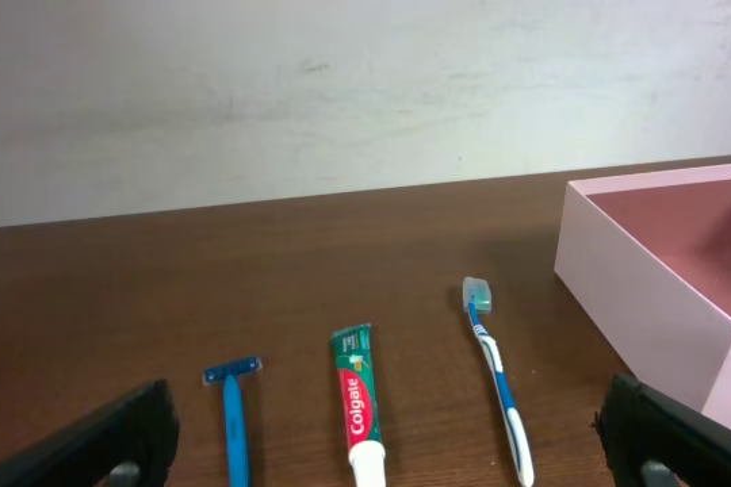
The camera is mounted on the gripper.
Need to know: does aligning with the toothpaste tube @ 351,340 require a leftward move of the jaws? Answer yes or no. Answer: Yes
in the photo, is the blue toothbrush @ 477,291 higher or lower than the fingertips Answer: Higher
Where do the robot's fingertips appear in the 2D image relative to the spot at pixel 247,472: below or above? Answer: Above
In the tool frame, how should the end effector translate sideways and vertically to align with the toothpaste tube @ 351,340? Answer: Left: 3.0 centimetres, down: 13.6 centimetres
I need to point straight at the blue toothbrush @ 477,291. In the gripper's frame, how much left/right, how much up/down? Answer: Right: 7.2 centimetres, down: 12.9 centimetres
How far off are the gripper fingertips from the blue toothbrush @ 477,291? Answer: 29.0 centimetres
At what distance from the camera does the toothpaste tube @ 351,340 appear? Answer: 32.7 centimetres
